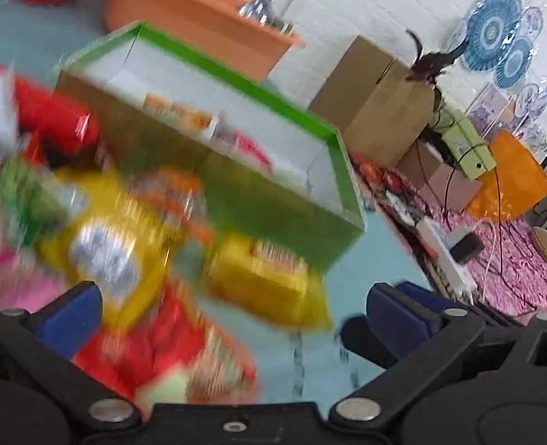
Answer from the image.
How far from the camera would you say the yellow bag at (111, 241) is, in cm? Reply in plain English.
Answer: Relative to the camera, the yellow bag at (111, 241) sits at a depth of 22.2 centimetres.
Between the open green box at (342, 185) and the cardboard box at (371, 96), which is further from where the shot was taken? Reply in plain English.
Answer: Seen from the camera, of the cardboard box at (371, 96) and the open green box at (342, 185) the further one is the cardboard box.
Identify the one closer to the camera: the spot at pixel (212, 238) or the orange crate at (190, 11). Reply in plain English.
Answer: Of the spot at pixel (212, 238) and the orange crate at (190, 11), the lower depth value goes to the spot at pixel (212, 238).
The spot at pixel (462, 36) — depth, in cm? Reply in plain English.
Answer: Looking through the camera, the spot at pixel (462, 36) is about 105.6 centimetres away.
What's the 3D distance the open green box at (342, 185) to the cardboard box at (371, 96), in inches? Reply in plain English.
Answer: The 3D distance between the open green box at (342, 185) and the cardboard box at (371, 96) comes to 21.5 inches.
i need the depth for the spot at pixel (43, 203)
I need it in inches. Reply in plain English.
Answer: In camera coordinates, the spot at pixel (43, 203) has a depth of 7.7 inches.
